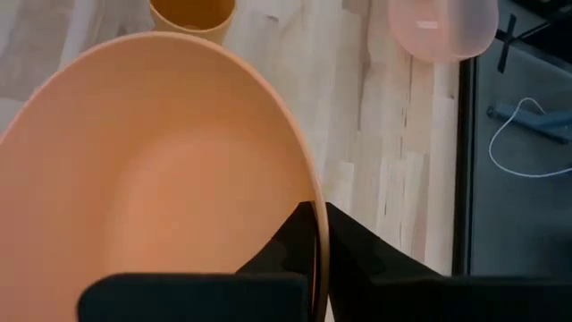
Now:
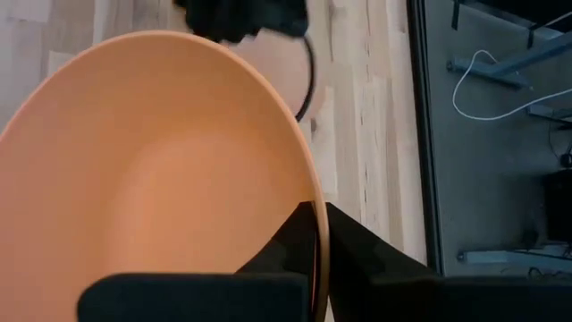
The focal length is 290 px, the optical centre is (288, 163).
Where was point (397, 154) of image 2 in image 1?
[424, 253]
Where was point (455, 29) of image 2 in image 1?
[501, 71]
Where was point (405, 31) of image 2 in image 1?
[454, 97]
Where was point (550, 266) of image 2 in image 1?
out of view
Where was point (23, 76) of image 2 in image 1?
out of view
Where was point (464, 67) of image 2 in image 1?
[507, 114]
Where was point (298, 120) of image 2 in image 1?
hidden
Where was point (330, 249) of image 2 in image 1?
on the gripper
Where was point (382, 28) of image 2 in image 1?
[427, 92]
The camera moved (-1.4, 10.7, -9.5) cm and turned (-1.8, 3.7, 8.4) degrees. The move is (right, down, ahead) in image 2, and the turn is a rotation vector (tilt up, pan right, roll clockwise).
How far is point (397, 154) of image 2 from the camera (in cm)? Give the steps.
Same point in image 1: (424, 253)
Lens distortion: small
Corrected for the turn = (424, 253) rotated by (1.8, -3.7, -8.4) degrees = (411, 222)
Parallax in y = 222 - 154 = 68 px
Pixels from centre = 222 - 163 = 59 px
Depth = (focal length * move down - pixels from centre * move ahead) / parallax = (290 * 10.7 - 59 * (-9.5)) / 68 = (3103 - (-560.5)) / 68 = 3663.5 / 68 = 53.9 cm
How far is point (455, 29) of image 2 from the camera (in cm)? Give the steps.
Same point in image 1: (501, 71)
Lens distortion: small
Corrected for the turn = (501, 71) rotated by (1.8, -3.7, -8.4) degrees = (460, 37)
Parallax in y = 37 - 29 = 8 px, too small to triangulate
Estimated depth ~ 195.4 cm
